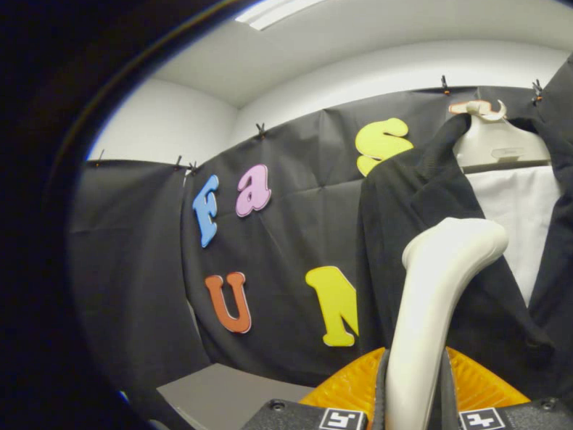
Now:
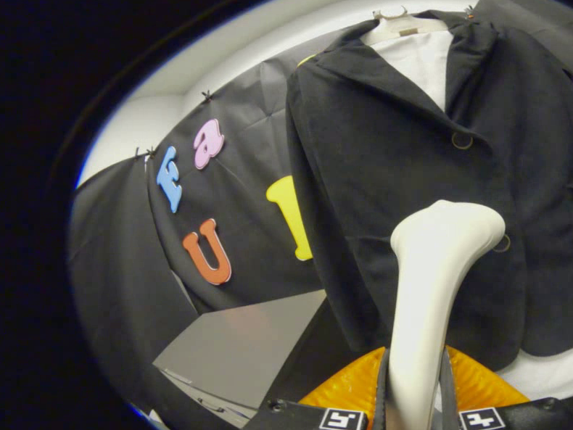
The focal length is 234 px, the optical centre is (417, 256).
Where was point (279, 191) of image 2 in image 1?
[320, 278]
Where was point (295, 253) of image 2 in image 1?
[323, 337]
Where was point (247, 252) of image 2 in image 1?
[272, 318]
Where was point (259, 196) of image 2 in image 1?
[297, 274]
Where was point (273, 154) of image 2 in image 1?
[320, 235]
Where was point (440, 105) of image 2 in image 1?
[531, 299]
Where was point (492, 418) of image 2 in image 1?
on the gripper
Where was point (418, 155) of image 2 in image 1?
[496, 349]
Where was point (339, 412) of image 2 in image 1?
on the gripper
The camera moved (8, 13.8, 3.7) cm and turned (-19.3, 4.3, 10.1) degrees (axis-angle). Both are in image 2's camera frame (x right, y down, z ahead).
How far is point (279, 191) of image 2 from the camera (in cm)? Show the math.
Match in image 1: (320, 278)
Lens distortion: too large to triangulate
Estimated depth ≈ 62.0 cm
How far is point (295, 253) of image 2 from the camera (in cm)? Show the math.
Match in image 1: (323, 337)
Lens distortion: too large to triangulate
Estimated depth ≈ 72.2 cm
